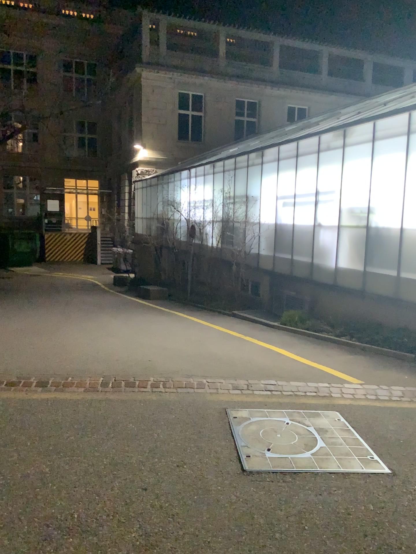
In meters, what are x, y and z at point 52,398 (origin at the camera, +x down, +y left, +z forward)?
(1.21, 1.47, 4.36)

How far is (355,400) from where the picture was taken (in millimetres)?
4594

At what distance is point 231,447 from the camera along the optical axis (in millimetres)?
3555

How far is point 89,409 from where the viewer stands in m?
4.17

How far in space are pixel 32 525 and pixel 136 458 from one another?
907 mm

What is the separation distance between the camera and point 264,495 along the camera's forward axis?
2.94 m

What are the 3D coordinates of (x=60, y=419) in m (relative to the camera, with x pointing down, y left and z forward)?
(1.27, 1.25, 3.91)

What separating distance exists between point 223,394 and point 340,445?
1362 millimetres

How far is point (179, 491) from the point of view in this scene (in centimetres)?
295

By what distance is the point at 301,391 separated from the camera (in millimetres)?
4738

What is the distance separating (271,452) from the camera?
3.50 meters

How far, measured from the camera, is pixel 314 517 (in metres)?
2.76

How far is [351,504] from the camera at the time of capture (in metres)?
2.91

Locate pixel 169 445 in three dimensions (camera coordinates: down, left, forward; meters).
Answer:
(1.35, 0.29, 3.55)
